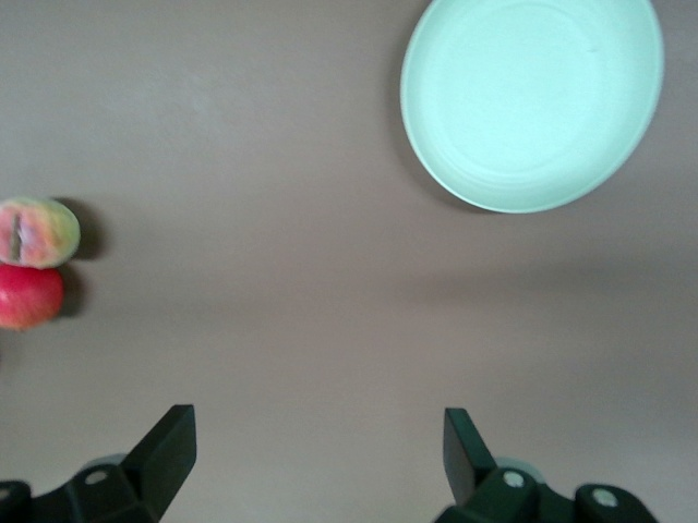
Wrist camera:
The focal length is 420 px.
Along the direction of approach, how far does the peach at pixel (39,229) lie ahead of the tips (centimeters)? 26.9
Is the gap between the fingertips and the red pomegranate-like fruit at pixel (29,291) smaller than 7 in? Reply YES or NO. NO
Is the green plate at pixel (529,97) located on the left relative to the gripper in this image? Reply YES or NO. NO
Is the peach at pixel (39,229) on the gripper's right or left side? left
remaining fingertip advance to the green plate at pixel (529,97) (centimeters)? 25.9
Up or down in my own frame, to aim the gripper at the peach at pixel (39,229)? up
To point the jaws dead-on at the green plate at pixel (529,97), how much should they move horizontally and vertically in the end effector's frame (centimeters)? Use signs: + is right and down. 18.3, -19.0
